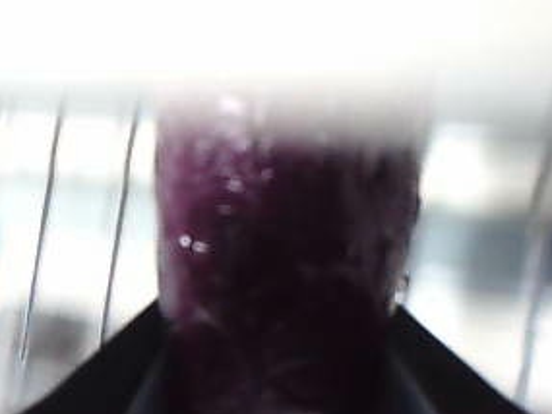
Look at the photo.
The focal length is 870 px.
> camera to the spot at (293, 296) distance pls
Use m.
About 0.093 m.
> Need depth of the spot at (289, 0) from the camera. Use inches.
Close to 4.9 in.
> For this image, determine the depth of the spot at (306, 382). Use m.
Maybe 0.100 m.
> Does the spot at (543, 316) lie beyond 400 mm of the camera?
no
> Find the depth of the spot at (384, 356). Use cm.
Approximately 11.1 cm.
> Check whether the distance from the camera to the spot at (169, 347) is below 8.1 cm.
no
